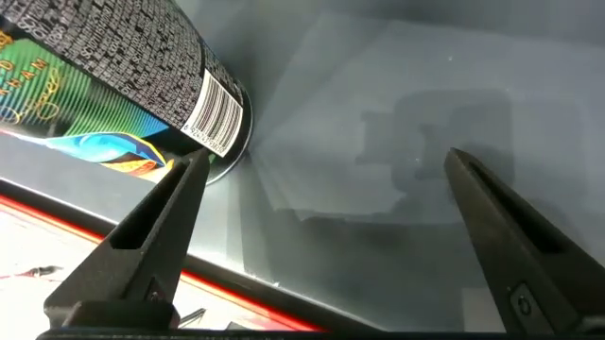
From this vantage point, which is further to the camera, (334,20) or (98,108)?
(334,20)

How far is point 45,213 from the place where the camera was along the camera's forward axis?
173 mm

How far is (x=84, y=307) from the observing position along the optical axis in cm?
6.0

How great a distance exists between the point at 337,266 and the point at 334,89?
0.266 ft

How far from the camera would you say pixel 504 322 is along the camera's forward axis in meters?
0.086

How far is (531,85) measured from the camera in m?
0.132

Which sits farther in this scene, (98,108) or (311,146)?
(311,146)

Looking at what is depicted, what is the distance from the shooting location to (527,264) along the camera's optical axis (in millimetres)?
74

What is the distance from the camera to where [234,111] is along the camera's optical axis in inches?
5.36

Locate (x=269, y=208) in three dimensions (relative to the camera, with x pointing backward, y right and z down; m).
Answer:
(-0.138, -0.014, 0.017)

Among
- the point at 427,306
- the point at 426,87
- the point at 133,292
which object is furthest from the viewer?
the point at 426,87

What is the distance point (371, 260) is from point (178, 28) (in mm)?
110

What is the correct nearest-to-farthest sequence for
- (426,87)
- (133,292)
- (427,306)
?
(133,292) < (427,306) < (426,87)

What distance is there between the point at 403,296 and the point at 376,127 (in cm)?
7.1

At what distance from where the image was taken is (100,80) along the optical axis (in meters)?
0.079

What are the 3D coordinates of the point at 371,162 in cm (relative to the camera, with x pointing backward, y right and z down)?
(-13.5, 3.1, -0.3)

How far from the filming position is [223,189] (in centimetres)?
14.6

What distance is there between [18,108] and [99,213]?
0.104m

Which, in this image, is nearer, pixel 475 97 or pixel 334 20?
pixel 475 97

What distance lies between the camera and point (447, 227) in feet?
0.403

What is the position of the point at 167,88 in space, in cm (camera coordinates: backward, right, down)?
(-9.8, -4.2, -2.6)

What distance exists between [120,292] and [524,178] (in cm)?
14.1

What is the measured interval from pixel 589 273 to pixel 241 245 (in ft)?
0.374
